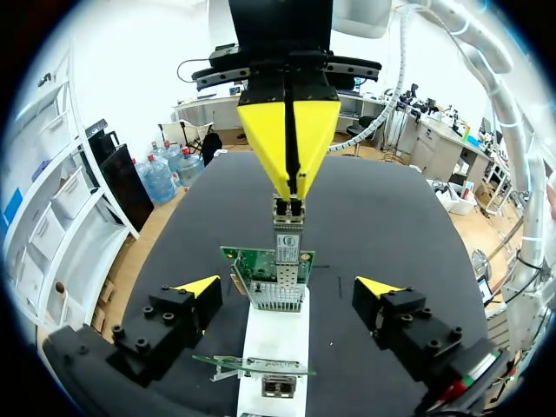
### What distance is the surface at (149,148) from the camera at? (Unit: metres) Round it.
1.7

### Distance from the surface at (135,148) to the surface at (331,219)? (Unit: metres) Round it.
2.2

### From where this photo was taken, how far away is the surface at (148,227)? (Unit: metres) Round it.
1.3

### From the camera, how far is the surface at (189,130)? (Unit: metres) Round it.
1.6

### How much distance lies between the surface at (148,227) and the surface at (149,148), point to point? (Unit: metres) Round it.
1.1

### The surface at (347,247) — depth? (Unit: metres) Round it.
0.3

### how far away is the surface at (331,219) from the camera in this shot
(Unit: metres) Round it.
0.3

